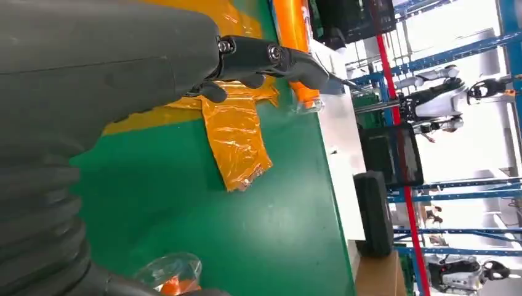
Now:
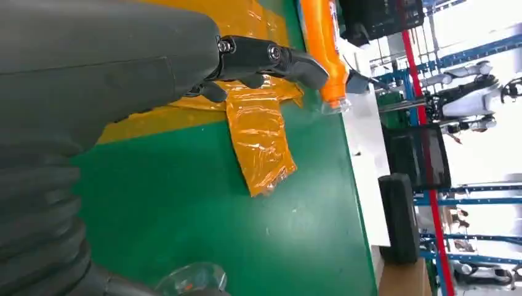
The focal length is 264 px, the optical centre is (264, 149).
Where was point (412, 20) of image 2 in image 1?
[386, 25]
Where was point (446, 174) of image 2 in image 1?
[419, 171]
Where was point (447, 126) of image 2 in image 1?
[420, 126]
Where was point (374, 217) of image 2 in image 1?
[349, 213]
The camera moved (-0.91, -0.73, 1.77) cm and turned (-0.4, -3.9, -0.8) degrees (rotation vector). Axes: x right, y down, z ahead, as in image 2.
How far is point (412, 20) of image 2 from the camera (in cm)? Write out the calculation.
Same point in image 1: (386, 25)
Lens distortion: small
Without the rotation = (386, 25) rotated by (0.4, 3.9, 0.8) degrees = (411, 20)
Parallax in x = 411 - 412 = -1 px, too small to triangulate
Depth ≈ 177.1 cm
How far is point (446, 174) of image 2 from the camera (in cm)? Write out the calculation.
Same point in image 1: (419, 171)
Lens distortion: small
Without the rotation = (419, 171) rotated by (0.4, 3.9, 0.8) degrees = (444, 172)
Parallax in x = 444 - 446 = -2 px, too small to triangulate
Depth ≈ 176.8 cm
